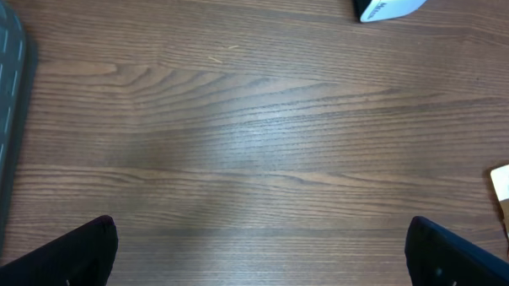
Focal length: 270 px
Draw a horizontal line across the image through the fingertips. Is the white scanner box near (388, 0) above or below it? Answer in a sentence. In the image, the white scanner box near (388, 0) is above the fingertips.
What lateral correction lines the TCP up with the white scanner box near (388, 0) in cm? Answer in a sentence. The lateral offset of the white scanner box from the gripper fingertips is 15.9 cm to the right.
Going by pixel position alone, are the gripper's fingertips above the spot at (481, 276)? Yes.
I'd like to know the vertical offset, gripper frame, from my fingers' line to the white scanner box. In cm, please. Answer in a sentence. According to the wrist camera, the white scanner box sits relative to the claw's center line at 7.4 cm up.
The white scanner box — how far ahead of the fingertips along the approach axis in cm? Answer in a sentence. For the fingertips to be even with the white scanner box, the arm must advance 30.1 cm.
